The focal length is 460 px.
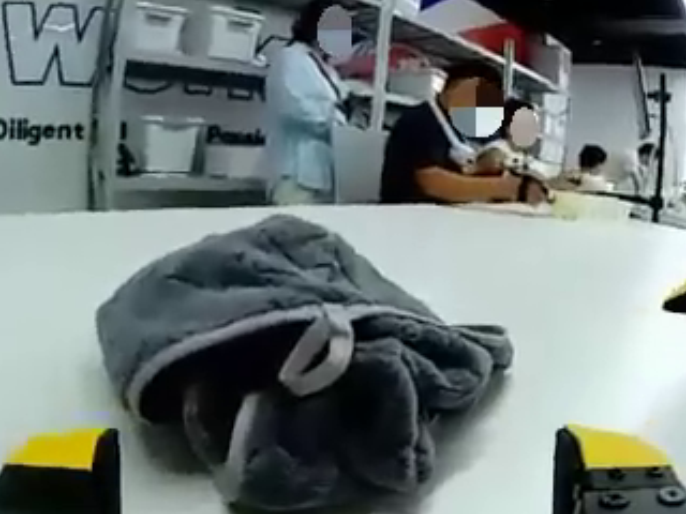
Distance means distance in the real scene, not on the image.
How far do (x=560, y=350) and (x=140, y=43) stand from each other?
2.03 m

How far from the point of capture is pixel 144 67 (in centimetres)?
215.0

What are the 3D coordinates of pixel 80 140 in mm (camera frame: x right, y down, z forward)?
(-1435, -611, 2098)

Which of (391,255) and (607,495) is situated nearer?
(607,495)

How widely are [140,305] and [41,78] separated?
2.42 m

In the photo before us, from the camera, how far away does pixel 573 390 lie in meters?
0.27

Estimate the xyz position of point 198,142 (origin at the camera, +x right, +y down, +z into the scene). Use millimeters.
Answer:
(-869, -675, 2539)

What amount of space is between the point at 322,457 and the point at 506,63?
4.16 metres

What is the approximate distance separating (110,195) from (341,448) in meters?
1.94

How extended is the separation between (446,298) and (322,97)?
145.6 centimetres

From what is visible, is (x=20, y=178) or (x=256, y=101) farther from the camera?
(x=256, y=101)

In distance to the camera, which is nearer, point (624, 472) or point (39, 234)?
point (624, 472)

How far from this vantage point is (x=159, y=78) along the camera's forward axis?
2.30 metres

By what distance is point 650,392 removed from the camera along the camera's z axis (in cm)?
25.8

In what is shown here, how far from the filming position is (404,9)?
2.66 meters

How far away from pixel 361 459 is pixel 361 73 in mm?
3305

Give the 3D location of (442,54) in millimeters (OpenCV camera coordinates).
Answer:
(852, -1727, 3523)

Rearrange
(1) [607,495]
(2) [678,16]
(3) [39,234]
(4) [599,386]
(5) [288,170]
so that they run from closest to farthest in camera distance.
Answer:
(1) [607,495]
(4) [599,386]
(3) [39,234]
(5) [288,170]
(2) [678,16]

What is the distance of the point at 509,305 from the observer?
45.3cm

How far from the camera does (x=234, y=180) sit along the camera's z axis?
2127mm

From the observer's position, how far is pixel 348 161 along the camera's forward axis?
5.589 feet

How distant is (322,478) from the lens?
15.2 cm

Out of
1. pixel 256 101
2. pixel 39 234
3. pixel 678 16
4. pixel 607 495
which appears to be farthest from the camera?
pixel 678 16
